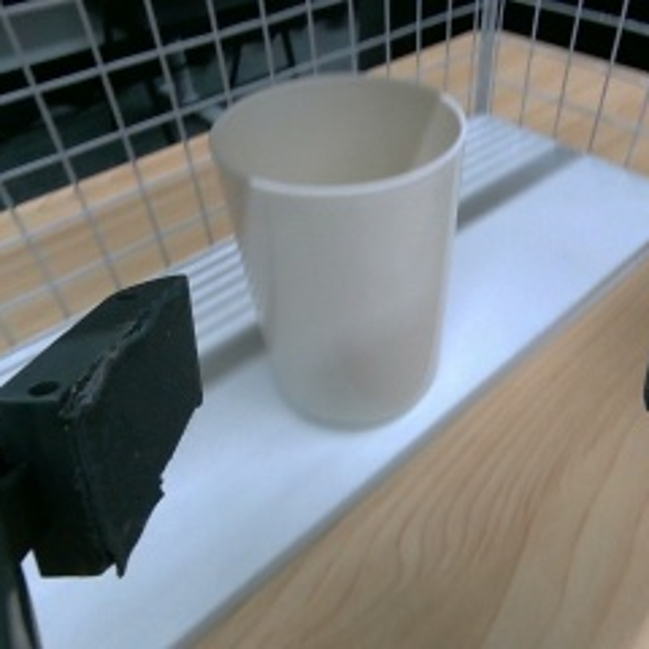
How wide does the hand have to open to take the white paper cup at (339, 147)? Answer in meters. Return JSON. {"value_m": 0.061}
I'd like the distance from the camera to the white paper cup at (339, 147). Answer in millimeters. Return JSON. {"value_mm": 201}
